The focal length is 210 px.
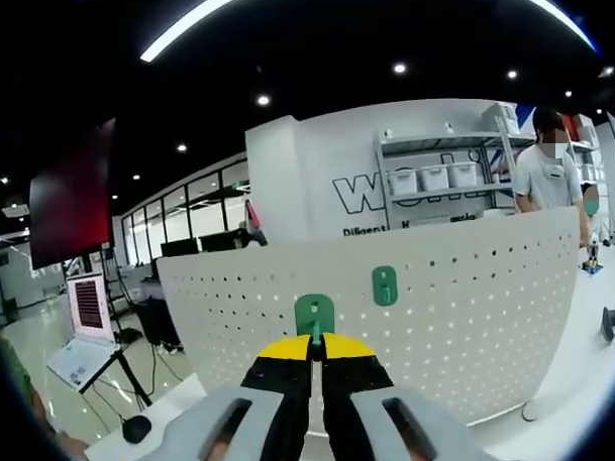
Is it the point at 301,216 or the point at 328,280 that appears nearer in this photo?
the point at 328,280

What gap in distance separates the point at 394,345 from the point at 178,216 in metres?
5.10

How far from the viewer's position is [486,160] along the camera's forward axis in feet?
6.28

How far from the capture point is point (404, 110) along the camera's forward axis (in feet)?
7.38

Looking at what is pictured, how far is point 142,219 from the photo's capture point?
4413 millimetres

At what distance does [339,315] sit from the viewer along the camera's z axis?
0.740 ft

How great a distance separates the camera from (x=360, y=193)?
2.56 metres

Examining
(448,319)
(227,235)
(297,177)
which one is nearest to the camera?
(448,319)

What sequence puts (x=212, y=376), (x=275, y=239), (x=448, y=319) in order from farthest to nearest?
(x=275, y=239) → (x=212, y=376) → (x=448, y=319)

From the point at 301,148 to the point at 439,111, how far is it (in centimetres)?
196.3

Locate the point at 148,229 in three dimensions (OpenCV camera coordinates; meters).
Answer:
(-4.143, -0.054, 4.447)

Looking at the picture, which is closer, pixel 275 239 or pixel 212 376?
pixel 212 376

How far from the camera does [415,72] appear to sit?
74.89 inches

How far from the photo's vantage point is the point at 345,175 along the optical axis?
2.59 m

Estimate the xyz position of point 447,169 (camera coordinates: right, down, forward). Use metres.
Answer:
(1.379, -0.612, 1.720)

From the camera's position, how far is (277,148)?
2606 millimetres

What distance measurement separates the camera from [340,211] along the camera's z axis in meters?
2.66

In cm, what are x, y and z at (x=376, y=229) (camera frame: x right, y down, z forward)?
(84.4, -1.4, 253.5)

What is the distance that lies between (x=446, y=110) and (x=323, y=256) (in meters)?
3.04

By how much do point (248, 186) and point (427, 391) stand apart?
3639 mm

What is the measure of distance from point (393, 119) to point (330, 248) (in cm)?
276.0

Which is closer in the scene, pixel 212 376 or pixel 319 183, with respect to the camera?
pixel 212 376

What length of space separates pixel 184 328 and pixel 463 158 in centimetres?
301.4
